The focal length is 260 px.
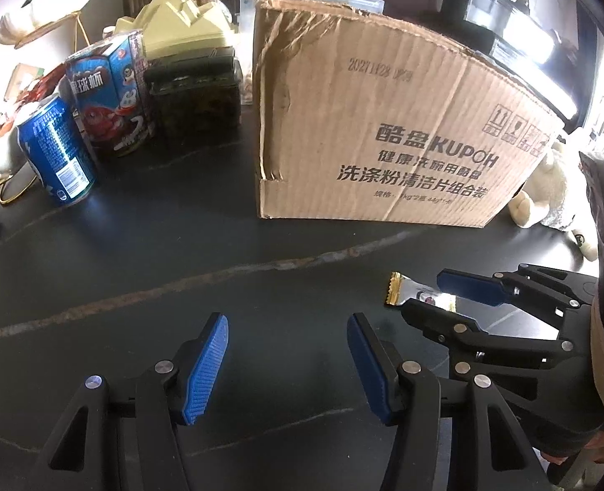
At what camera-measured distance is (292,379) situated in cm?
13.6

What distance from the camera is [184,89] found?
20.4cm

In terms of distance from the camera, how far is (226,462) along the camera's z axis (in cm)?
10.1

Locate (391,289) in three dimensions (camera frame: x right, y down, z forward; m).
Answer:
(0.064, 0.031, 0.172)

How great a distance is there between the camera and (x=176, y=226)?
0.185 meters

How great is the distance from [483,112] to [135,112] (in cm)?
30.9

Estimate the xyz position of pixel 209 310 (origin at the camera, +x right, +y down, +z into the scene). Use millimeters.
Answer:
(-59, 41, 152)

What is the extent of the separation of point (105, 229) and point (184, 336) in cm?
12.7

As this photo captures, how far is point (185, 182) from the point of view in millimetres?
211

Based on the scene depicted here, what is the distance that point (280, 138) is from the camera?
131 millimetres

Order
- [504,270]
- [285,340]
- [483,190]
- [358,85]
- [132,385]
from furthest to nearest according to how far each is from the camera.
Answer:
1. [504,270]
2. [483,190]
3. [285,340]
4. [358,85]
5. [132,385]

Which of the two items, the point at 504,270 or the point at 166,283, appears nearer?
the point at 166,283

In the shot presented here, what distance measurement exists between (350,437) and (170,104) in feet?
1.063

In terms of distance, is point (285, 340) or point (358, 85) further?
point (285, 340)

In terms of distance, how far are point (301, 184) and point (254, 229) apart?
2.08 inches

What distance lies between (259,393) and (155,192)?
18.9 centimetres

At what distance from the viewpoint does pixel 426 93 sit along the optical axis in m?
0.105

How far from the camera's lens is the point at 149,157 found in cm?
22.8

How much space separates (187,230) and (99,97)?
0.178 meters

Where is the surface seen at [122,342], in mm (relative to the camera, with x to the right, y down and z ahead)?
(-118, 64, 130)

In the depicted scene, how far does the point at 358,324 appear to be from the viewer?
0.352 feet

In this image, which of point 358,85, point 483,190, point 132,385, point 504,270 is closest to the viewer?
point 132,385

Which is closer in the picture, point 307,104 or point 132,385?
point 132,385
